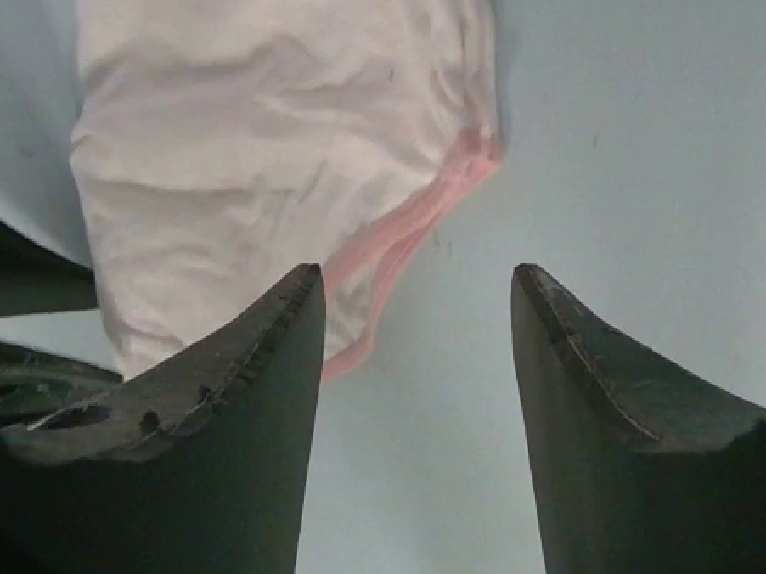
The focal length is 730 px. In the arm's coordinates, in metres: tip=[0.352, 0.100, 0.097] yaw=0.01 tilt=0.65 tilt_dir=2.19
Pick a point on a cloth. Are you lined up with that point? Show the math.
Cloth: pixel (286, 138)
Where the gripper would land if lowered straight down: (530, 158)
Gap right in the image ≈ -0.086 m
Gap up in the image ≈ -0.003 m
Image right, in the arm's axes = (cos(yaw), sin(yaw)) = (cos(0.01), sin(0.01)) = (1.000, 0.010)
Image up, in the arm's axes = (-sin(yaw), cos(yaw)) = (-0.010, 1.000)
Move = gap right · image right + gap up · image up = -0.086 · (1.000, 0.010) + (-0.003) · (-0.010, 1.000) = (-0.086, -0.004) m
New position = tip + move = (0.352, 0.100) + (-0.086, -0.004) = (0.266, 0.096) m
Length of the move = √((-0.086)² + (-0.004)²) = 0.086 m
Lined up (within 0.02 m)? 0.086 ≥ 0.02, so no
